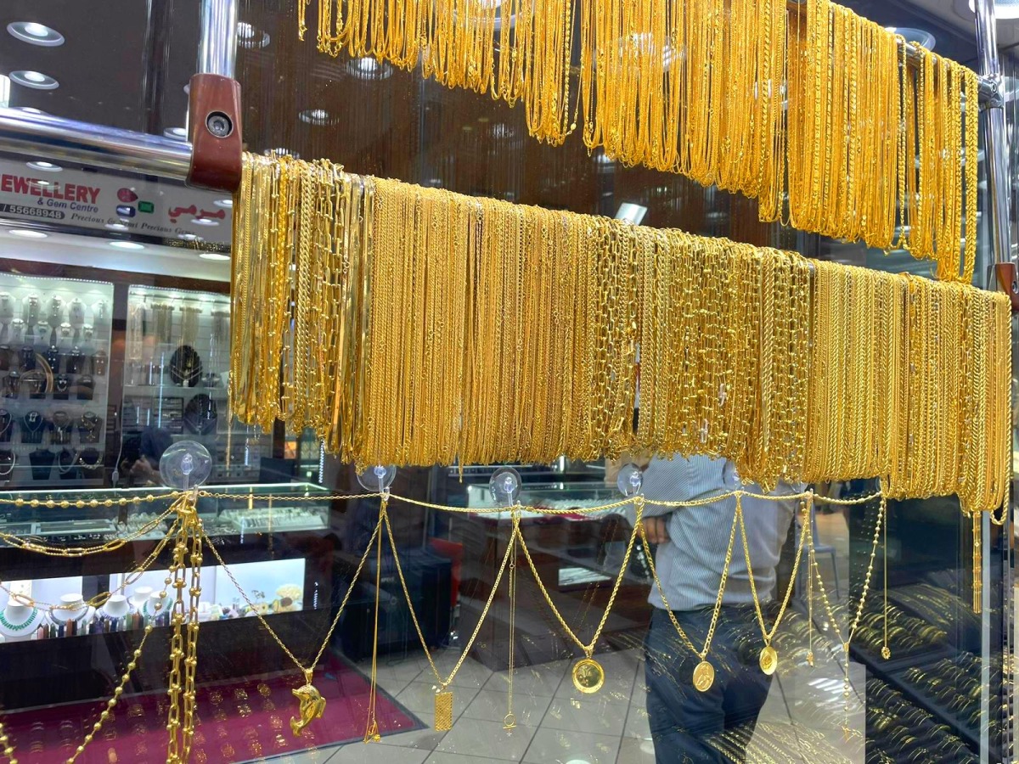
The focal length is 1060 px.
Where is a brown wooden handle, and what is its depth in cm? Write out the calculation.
Pixel: (215, 132)
Edge pixels: (213, 75), (216, 189)
Span in pixels = sqrt((216 - 213)^2 + (189 - 75)^2) = 114 px
Actual span ≈ 8.8 cm
Distance from the camera = focal length * actual span / span in pixels = 1060 * 8.8 / 114 = 81.8 cm
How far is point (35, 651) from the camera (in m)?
0.967
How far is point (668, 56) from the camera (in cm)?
104.0
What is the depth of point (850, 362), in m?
1.116
